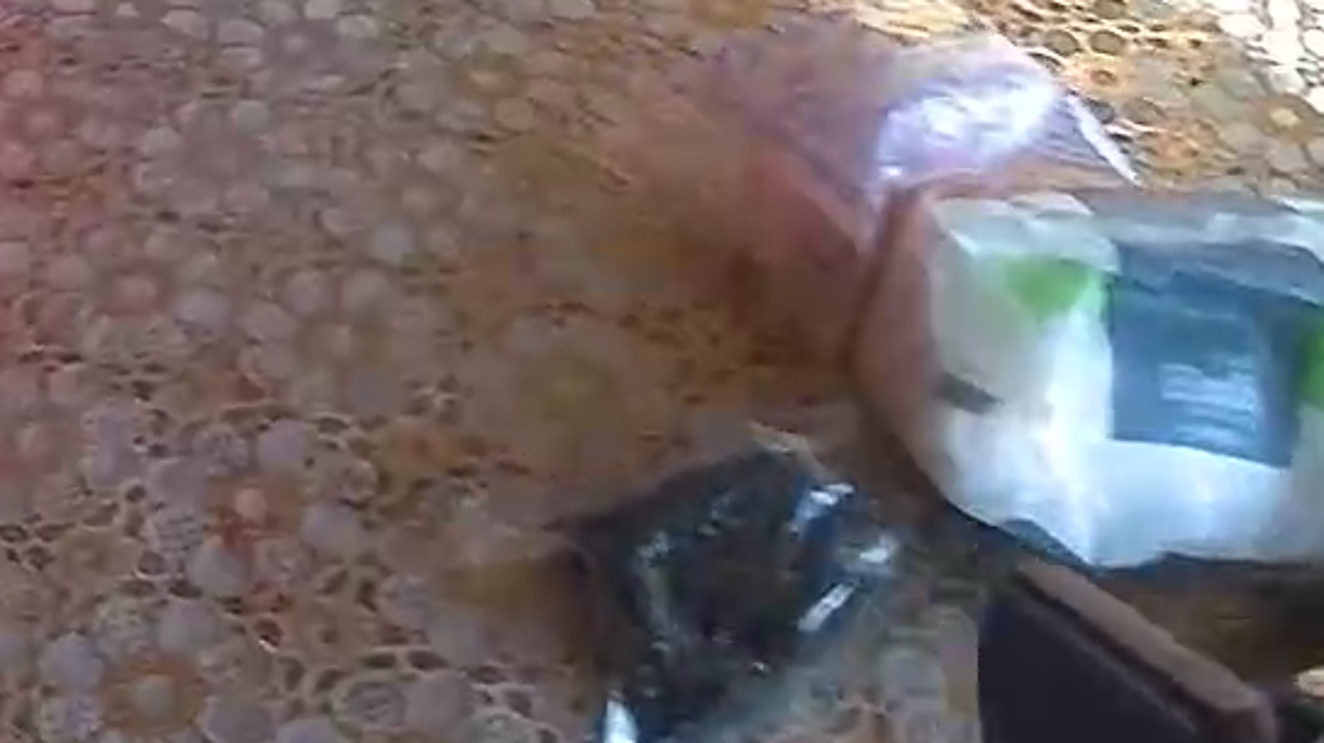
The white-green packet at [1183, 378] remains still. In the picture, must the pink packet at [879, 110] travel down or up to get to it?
Down
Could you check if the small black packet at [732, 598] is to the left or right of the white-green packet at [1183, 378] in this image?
Left
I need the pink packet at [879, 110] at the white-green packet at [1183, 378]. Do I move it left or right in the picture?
Right
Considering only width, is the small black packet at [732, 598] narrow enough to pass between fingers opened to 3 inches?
Yep
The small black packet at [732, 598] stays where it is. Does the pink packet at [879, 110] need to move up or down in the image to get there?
Down
